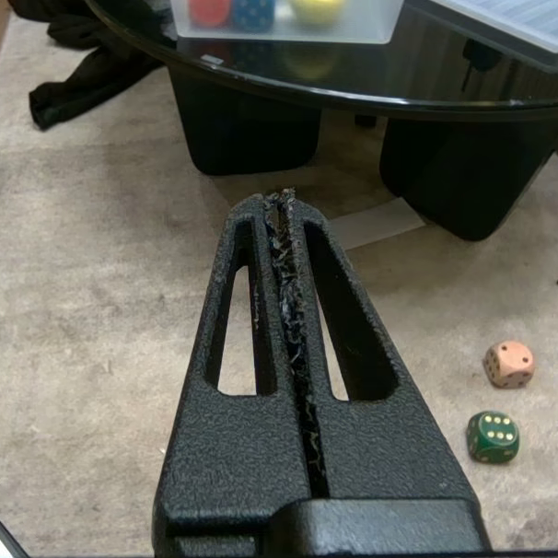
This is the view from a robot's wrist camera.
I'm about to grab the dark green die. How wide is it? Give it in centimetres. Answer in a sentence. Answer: The true width of the dark green die is 5.9 centimeters.
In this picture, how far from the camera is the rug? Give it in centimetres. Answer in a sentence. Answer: The rug sits 79.6 centimeters from the camera.
